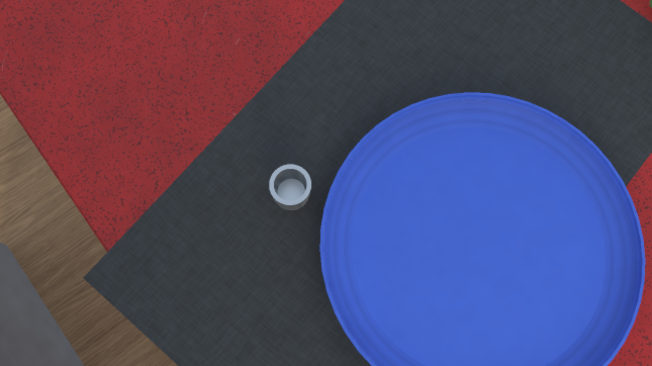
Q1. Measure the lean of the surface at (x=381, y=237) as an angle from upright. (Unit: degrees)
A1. Approximately 90°

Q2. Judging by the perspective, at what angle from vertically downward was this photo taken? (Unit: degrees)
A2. Approximately 15°

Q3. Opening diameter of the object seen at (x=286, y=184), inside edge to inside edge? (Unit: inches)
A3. Approximately 1.0 inches

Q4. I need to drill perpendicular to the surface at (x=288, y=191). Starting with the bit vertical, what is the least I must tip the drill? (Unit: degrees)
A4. Approximately 0°

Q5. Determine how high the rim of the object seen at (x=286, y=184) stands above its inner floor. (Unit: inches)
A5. Approximately 1.0 inches

